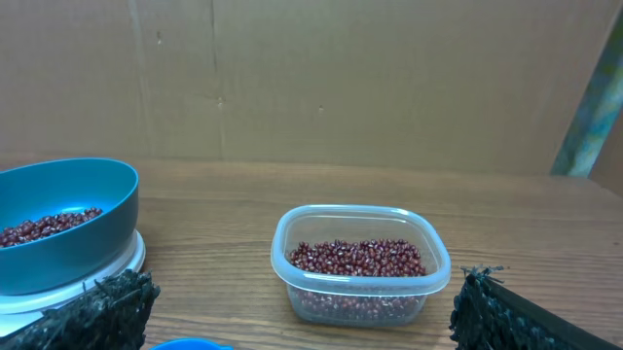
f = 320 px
object width the bowl @ column 334, row 299	15.0cm
the scale @ column 22, row 307 depth	25.9cm
